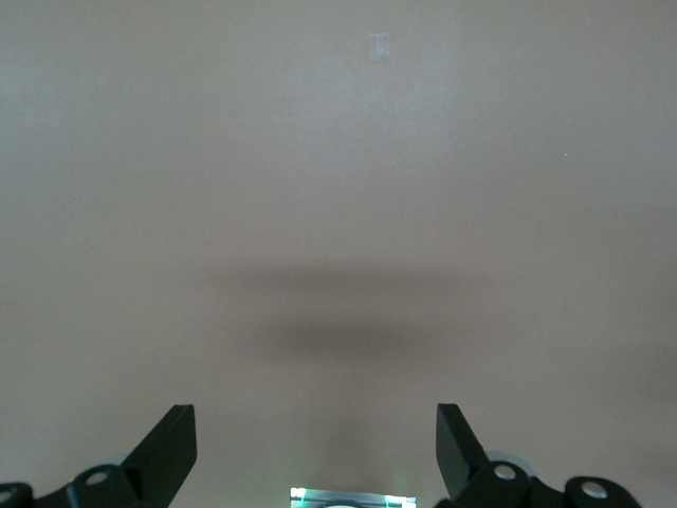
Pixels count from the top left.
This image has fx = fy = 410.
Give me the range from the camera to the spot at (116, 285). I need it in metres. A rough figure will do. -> 0.58 m
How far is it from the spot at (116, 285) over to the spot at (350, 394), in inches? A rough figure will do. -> 15 in
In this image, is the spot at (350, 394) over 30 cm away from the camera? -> Yes
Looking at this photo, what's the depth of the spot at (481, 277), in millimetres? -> 554 mm
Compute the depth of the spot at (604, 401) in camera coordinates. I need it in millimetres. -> 584 mm
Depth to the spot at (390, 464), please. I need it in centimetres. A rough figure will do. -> 62 cm
